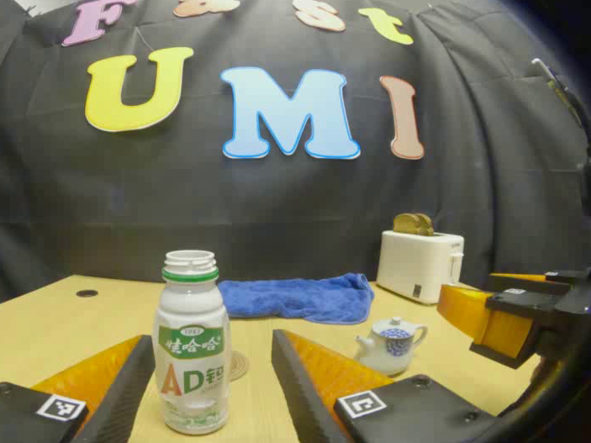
Distance of the round woven coaster at (x=240, y=365) from the lens?

31.5cm

Is the camera closer to the spot at pixel (x=237, y=139) than to the teapot at (x=393, y=343)?

no

The spot at pixel (x=356, y=73) or the spot at pixel (x=69, y=80): which one is farther away from the camera?

the spot at pixel (x=356, y=73)

Check which of the spot at pixel (x=250, y=366) and the spot at pixel (x=209, y=52) is farther from the camera.

the spot at pixel (x=209, y=52)

